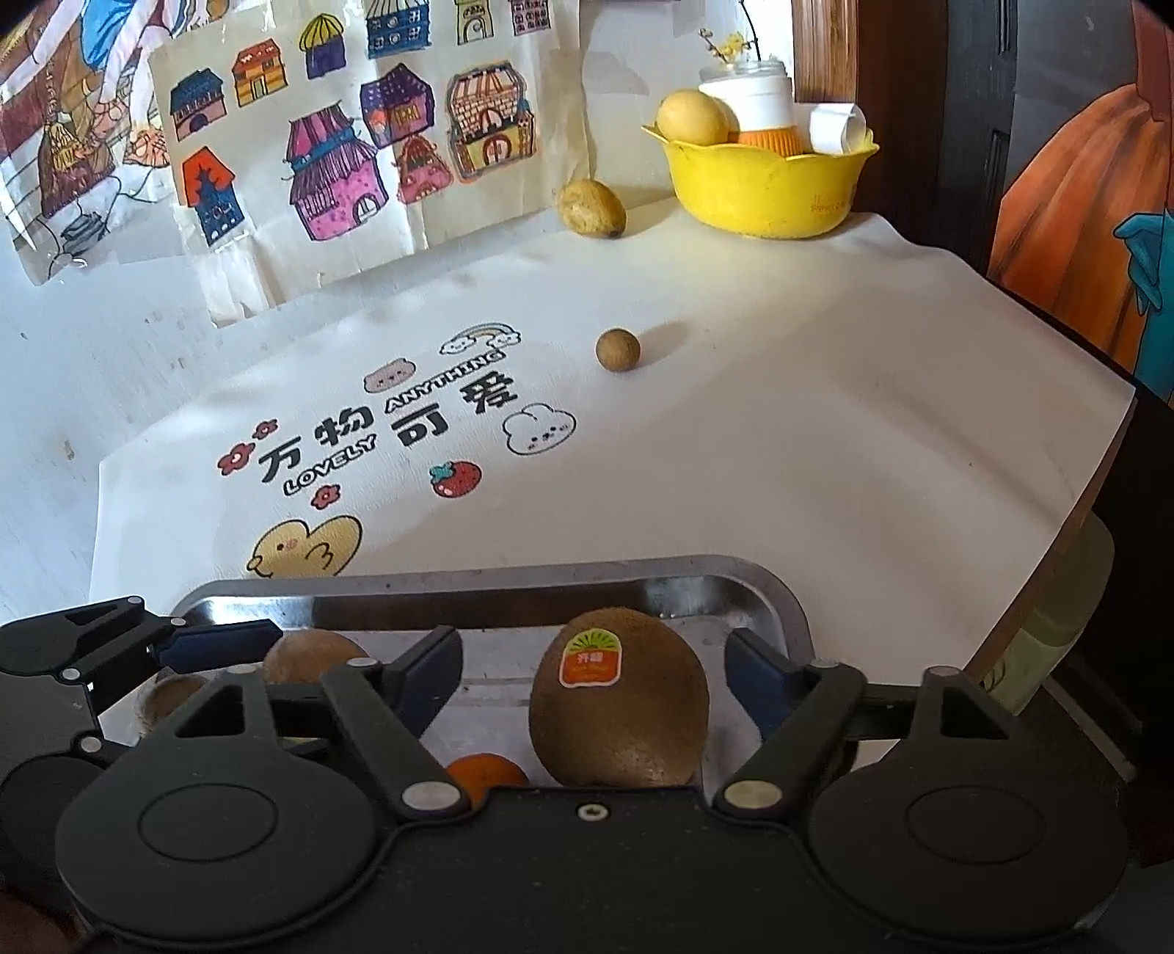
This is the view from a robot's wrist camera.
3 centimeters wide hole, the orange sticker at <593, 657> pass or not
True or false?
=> True
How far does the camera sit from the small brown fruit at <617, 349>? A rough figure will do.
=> ~32 centimeters
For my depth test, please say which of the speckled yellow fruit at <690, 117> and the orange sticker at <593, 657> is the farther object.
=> The speckled yellow fruit
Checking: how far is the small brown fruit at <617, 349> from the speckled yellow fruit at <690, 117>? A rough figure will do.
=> ~23 centimeters
